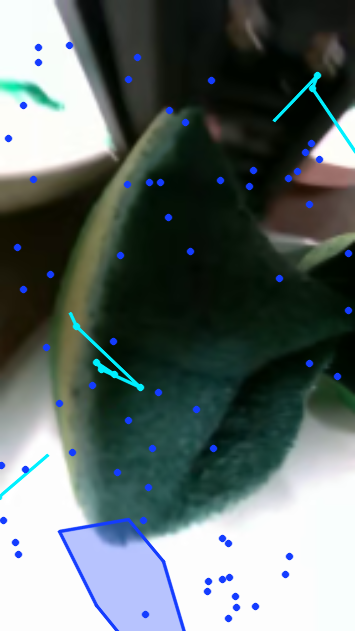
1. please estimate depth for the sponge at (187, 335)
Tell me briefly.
The scene depth at the sponge at (187, 335) is 66 mm.
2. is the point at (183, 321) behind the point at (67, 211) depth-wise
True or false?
false
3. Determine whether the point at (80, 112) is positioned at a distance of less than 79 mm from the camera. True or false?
false
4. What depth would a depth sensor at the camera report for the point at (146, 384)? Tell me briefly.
The point at (146, 384) is at a depth of 65 mm.
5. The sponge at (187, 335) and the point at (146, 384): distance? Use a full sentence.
The segment joining the sponge at (187, 335) and the point at (146, 384) has a length of 13 mm.
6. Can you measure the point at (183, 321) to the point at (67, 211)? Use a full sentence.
Between the point at (183, 321) and the point at (67, 211), the distance is 67 mm.
